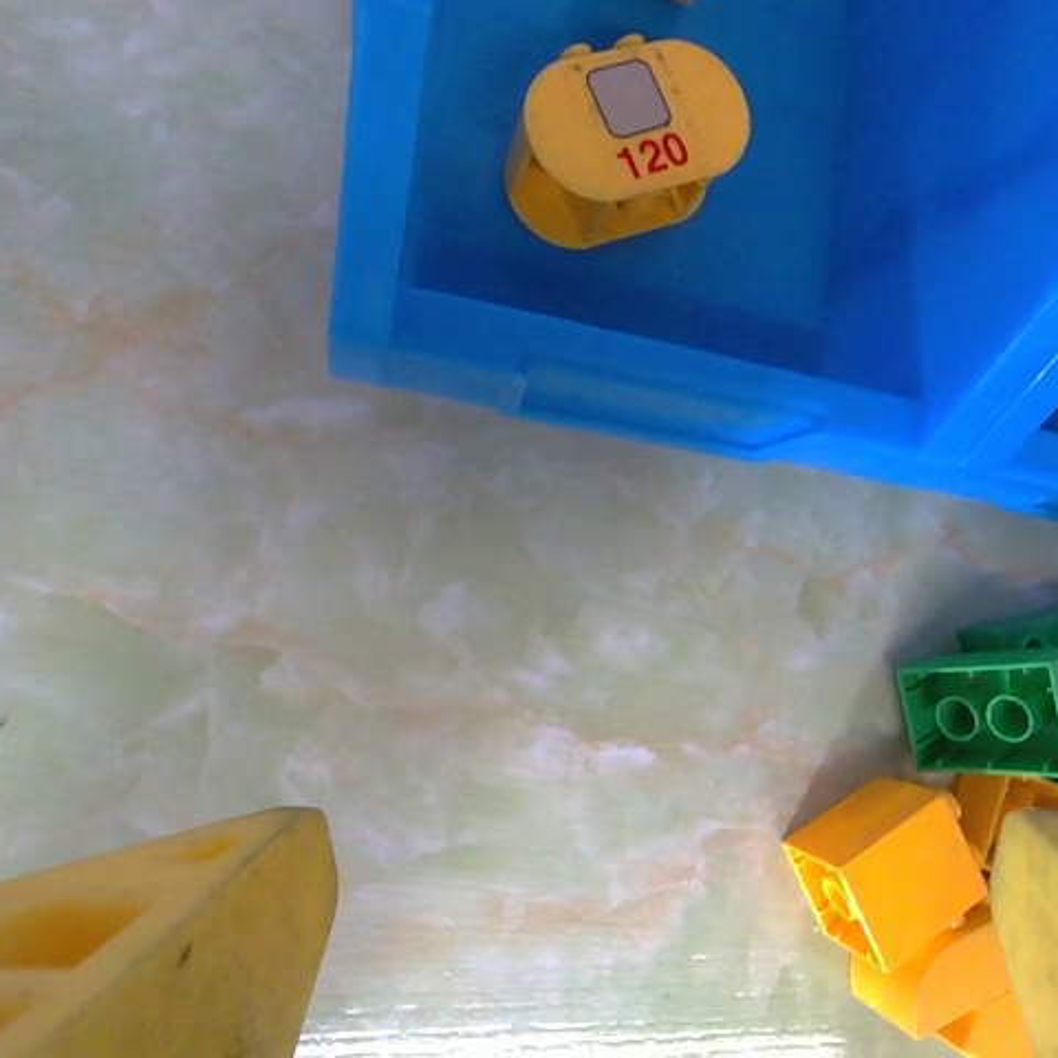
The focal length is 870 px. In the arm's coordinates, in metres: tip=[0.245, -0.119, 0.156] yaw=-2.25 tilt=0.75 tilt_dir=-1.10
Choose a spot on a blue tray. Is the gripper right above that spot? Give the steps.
Blue tray: at (675, 411)
Going straight down, the gripper lands at: (473, 719)
Offset right in the image ≈ 0.036 m
Offset up in the image ≈ 0.074 m
Image right, in the arm's axes = (cos(yaw), sin(yaw)) = (cos(-2.25), sin(-2.25)) = (-0.628, -0.778)
Image up, in the arm's axes = (-sin(yaw), cos(yaw)) = (0.778, -0.628)
Move = offset right × image right + offset up × image up = 0.036 × (-0.628, -0.778) + 0.074 × (0.778, -0.628) = (0.035, -0.074) m
New position = tip + move = (0.245, -0.119) + (0.035, -0.074) = (0.280, -0.193) m
Distance to move = √(0.035² + (-0.074)²) = 0.082 m
Lined up (within 0.02 m)? 0.082 ≥ 0.02, so no
